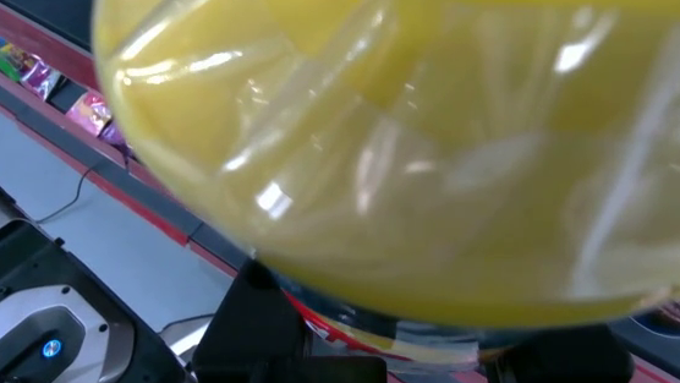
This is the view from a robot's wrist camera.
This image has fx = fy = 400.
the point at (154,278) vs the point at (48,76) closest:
point at (48,76)
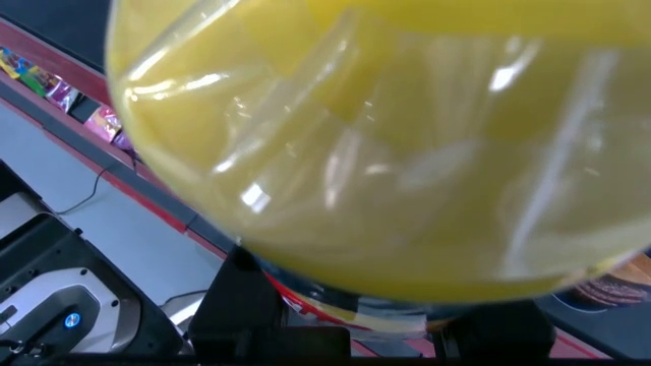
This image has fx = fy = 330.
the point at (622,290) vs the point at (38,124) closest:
point at (622,290)
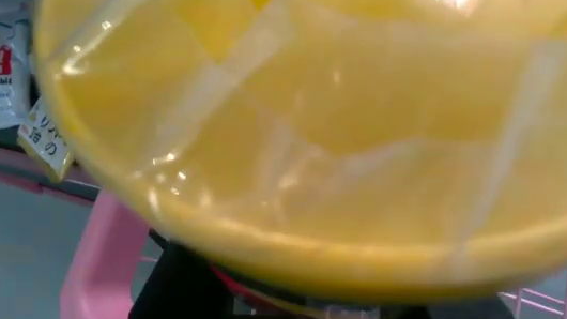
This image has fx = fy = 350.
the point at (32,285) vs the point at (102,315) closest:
point at (102,315)
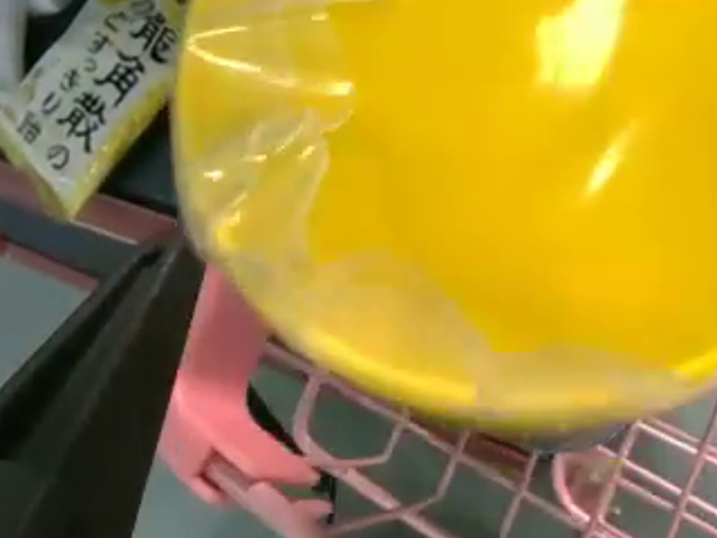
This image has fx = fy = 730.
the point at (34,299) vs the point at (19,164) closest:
point at (19,164)
